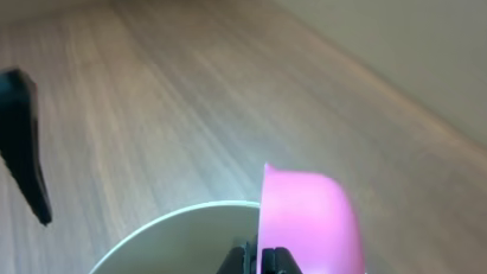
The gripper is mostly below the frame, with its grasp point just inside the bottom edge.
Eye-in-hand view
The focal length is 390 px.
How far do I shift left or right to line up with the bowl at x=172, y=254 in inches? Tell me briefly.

About 2.4 in to the left, I think.

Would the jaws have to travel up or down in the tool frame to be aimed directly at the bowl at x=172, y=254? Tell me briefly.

Shift down.

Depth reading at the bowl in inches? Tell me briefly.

Approximately 10.1 in.

